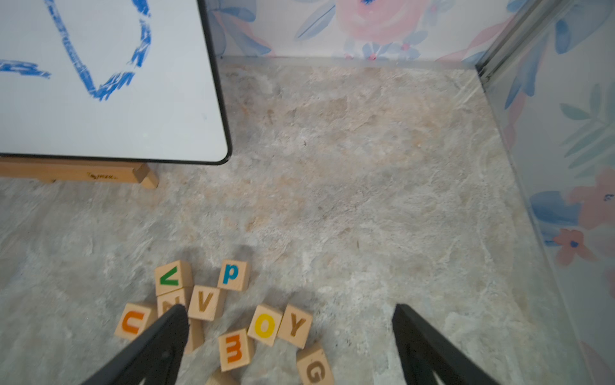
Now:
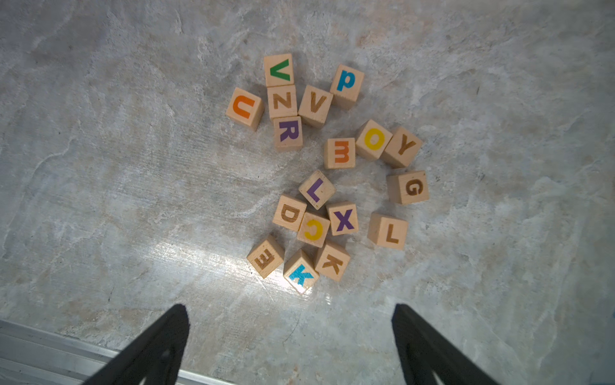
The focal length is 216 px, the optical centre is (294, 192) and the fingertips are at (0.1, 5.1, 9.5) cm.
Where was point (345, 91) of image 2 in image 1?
[231, 283]
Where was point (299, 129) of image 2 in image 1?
[190, 332]
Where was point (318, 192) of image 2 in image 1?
out of view
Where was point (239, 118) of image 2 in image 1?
[127, 335]
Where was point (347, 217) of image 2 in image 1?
out of view
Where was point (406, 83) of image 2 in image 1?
[294, 253]
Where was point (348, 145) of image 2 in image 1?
[239, 339]
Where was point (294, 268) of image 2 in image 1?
out of view
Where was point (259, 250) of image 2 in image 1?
out of view
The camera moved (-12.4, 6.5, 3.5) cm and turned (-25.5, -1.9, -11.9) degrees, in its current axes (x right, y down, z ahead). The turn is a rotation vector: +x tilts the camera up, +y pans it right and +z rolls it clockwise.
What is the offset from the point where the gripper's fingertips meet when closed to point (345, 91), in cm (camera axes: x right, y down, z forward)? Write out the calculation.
In image 1: (231, 283)
Lens distortion: small
Without the rotation = (231, 283) rotated by (25.5, 1.9, 11.9) degrees = (236, 169)
Disparity in x = 236 - 345 = -109 px
Pixels from centre = 236 - 294 = -58 px
Depth = (focal length * move right - pixels from centre * move ahead) / disparity = (216 * (-12.4) - (-58) * 3.5) / (-109) = (-2678.4 - (-203)) / (-109) = -2475.4 / (-109) = 22.7 cm
Right of the camera ~ 5.5 cm
Down from the camera ~ -9.9 cm
Offset = (right, down, depth) - fingertips = (5.5, -9.9, 22.7) - (0.1, 5.1, 9.5) = (5.4, -15.0, 13.2) cm
Between the fingers? no
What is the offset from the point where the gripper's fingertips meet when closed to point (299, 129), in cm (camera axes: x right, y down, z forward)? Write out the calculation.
In image 1: (190, 332)
Lens distortion: small
Without the rotation = (190, 332) rotated by (25.5, 1.9, 11.9) degrees = (199, 201)
Disparity in x = 199 - 299 = -100 px
Pixels from centre = 199 - 294 = -95 px
Depth = (focal length * move right - pixels from centre * move ahead) / disparity = (216 * (-12.4) - (-95) * 3.5) / (-100) = (-2678.4 - (-332.5)) / (-100) = -2345.9 / (-100) = 23.5 cm
Right of the camera ~ 0.6 cm
Down from the camera ~ -6.4 cm
Offset = (right, down, depth) - fingertips = (0.6, -6.4, 23.5) - (0.1, 5.1, 9.5) = (0.5, -11.5, 14.0) cm
Between the fingers? no
